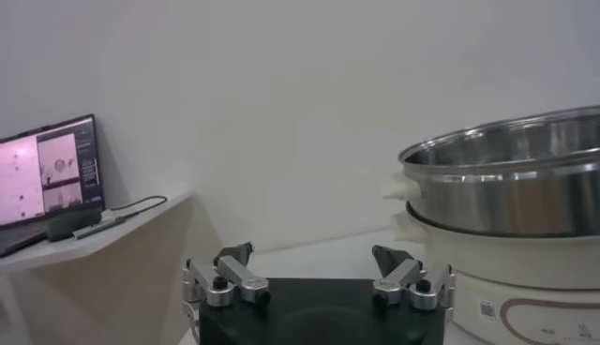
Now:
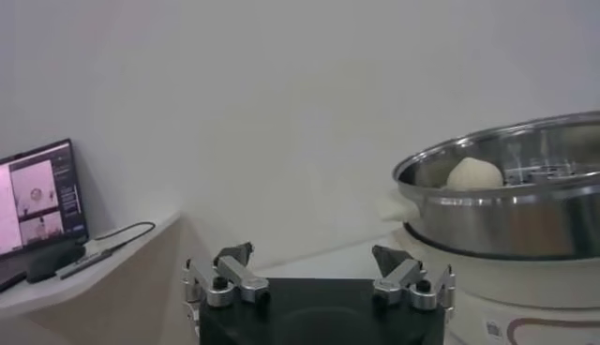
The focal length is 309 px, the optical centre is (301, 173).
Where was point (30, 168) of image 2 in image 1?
[55, 140]
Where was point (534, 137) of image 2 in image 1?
[544, 130]
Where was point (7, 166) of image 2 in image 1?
[34, 137]
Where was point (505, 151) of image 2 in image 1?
[514, 143]
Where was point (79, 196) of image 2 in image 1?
[98, 169]
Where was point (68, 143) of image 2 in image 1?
[92, 118]
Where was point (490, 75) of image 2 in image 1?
[508, 71]
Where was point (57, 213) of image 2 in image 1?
[77, 184]
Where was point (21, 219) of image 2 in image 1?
[44, 188]
